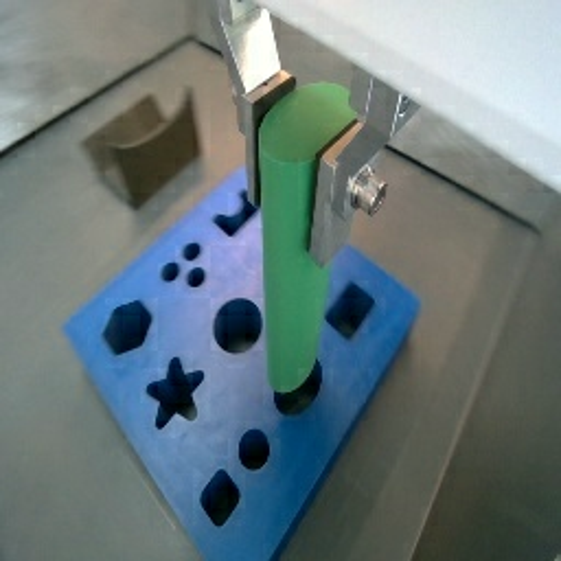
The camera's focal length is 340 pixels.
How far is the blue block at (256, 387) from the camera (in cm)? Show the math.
True span ≈ 23.4 cm
Edges: (109, 285), (341, 446)
Span in the image = √((341 - 109)² + (446 - 285)²) = 282 px
Depth = focal length · true span / span in the image = 340 · 23.4 / 282 = 28.2 cm
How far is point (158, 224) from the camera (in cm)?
43.2
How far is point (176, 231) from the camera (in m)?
0.355
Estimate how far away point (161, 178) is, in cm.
45.8
